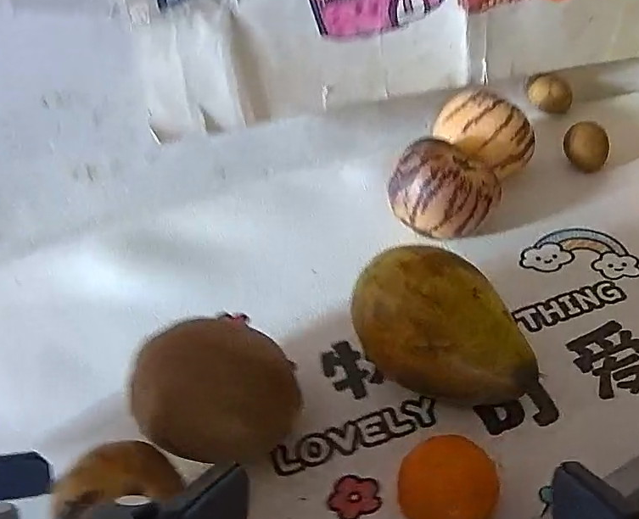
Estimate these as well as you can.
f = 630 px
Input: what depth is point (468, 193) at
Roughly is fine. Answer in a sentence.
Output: The range from the camera to point (468, 193) is 28 cm.
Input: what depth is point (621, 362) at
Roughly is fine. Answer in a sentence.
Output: The range from the camera to point (621, 362) is 23 cm.
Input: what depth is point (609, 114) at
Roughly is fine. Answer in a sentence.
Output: The range from the camera to point (609, 114) is 37 cm.
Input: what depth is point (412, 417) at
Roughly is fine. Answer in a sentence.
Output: The range from the camera to point (412, 417) is 23 cm.
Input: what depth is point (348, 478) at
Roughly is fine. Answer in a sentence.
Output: The range from the camera to point (348, 478) is 21 cm.
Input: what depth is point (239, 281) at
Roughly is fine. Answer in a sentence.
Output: The range from the camera to point (239, 281) is 31 cm.
